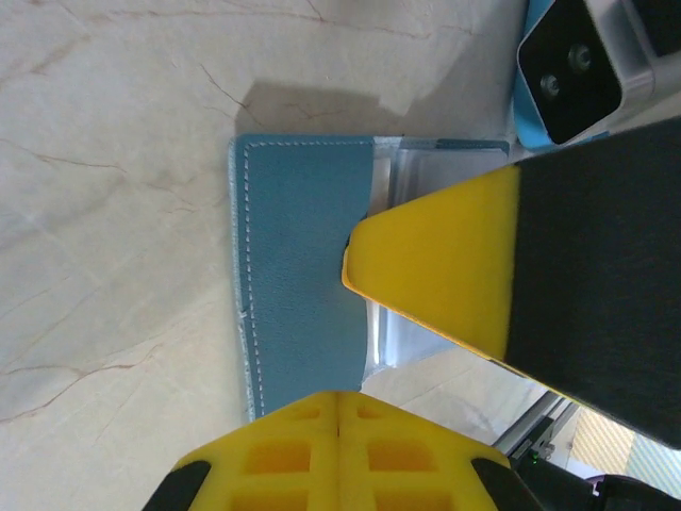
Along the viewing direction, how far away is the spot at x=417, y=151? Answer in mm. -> About 175mm
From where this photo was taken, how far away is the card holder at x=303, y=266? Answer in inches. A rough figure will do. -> About 5in
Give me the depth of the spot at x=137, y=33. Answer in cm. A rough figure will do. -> About 9cm
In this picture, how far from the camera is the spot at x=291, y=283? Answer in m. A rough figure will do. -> About 0.14m
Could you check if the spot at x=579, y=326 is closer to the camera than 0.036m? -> No
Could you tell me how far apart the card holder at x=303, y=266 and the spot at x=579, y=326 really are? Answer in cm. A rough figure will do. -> About 9cm
